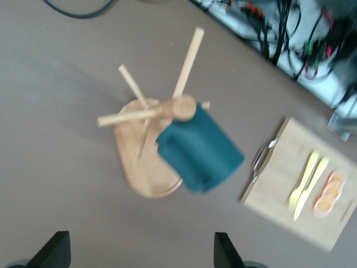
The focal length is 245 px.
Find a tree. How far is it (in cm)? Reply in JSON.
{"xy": [142, 171], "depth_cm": 53.4}
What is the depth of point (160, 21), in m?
0.513
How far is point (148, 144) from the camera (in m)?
0.529
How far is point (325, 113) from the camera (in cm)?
63.5
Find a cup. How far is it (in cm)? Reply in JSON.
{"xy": [200, 151], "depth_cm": 29.7}
